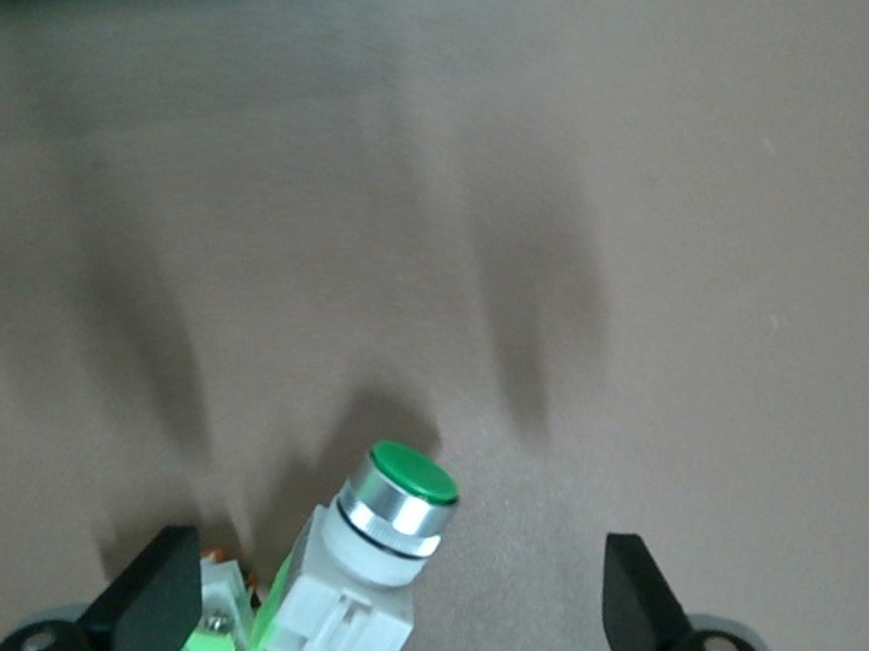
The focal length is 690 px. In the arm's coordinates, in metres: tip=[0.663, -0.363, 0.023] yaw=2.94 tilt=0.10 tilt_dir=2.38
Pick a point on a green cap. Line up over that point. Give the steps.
Green cap: at (416, 473)
Going straight down, the gripper lands at: (404, 573)
Gap right in the picture ≈ 0.005 m
Gap up in the picture ≈ 0.022 m
Picture right, in the arm's axes = (cos(yaw), sin(yaw)) = (cos(2.94), sin(2.94)) = (-0.980, 0.200)
Picture up, in the arm's axes = (-sin(yaw), cos(yaw)) = (-0.200, -0.980)
Move = gap right × picture right + gap up × picture up = 0.005 × (-0.980, 0.200) + 0.022 × (-0.200, -0.980) = (-0.009, -0.021) m
Target = tip + move = (0.663, -0.363) + (-0.009, -0.021) = (0.654, -0.384) m
Distance to move = √((-0.009)² + (-0.021)²) = 0.023 m
Lined up before the move (within 0.02 m)? 0.023 ≥ 0.02, so no
